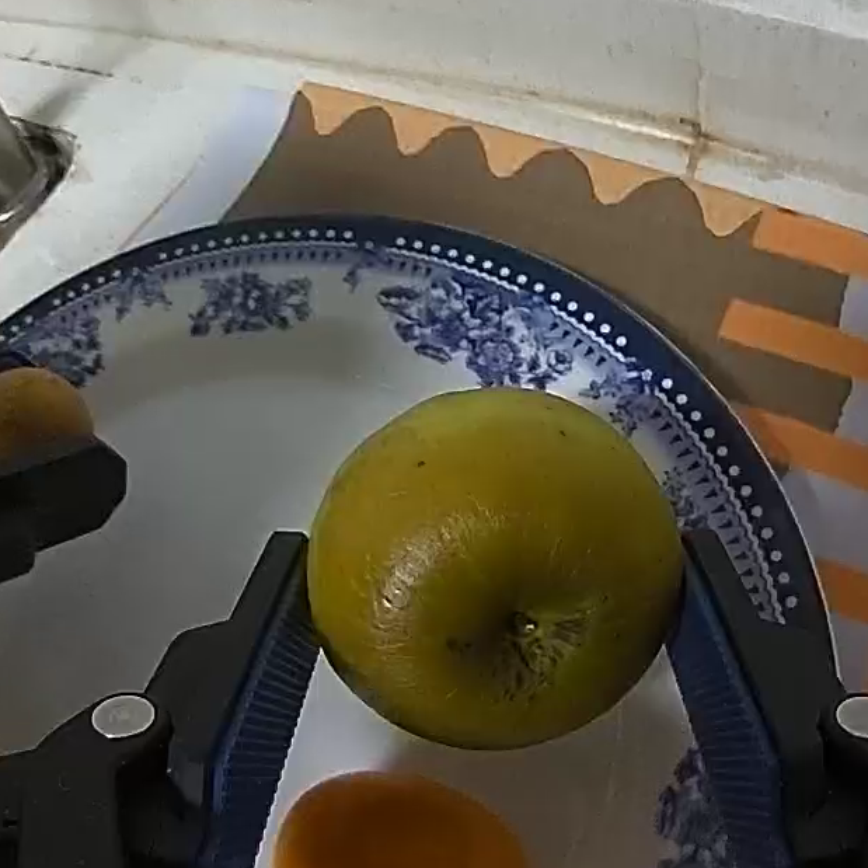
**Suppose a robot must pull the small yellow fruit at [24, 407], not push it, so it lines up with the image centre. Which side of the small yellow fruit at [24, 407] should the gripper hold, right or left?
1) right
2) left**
1

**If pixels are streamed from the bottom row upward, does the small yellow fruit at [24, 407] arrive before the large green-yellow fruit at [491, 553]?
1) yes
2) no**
2

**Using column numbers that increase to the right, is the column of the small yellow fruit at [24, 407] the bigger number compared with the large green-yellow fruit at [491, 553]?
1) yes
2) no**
2

